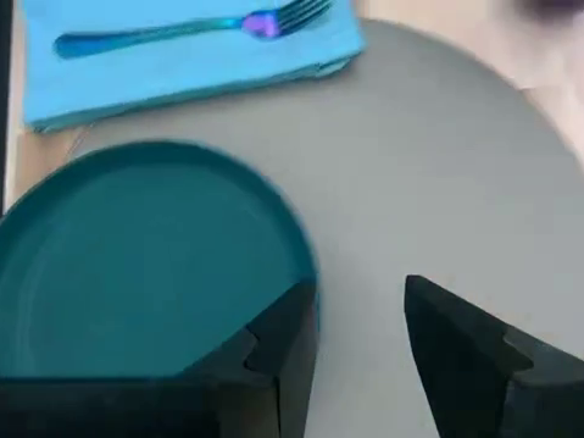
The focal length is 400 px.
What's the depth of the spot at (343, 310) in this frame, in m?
0.243 m
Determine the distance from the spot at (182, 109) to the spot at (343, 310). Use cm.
18.0 cm
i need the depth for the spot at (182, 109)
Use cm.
28.8 cm
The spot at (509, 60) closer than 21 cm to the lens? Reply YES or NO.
NO
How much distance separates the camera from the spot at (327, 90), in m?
0.284 m
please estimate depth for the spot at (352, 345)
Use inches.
9.3 in
